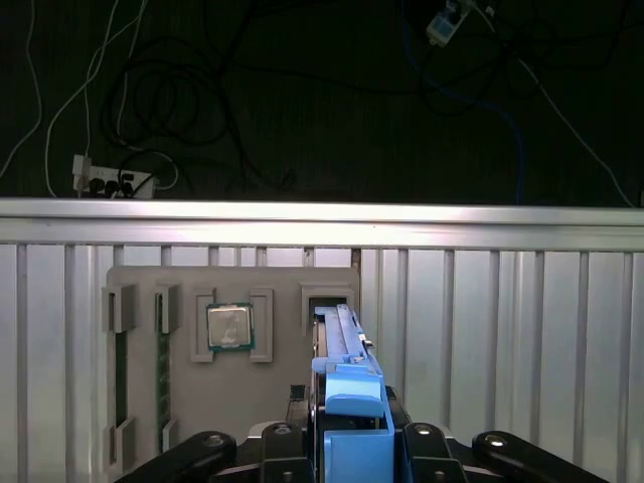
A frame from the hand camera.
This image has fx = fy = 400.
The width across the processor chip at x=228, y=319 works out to 3.4 cm.
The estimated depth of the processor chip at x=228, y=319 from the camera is 31.5 cm.
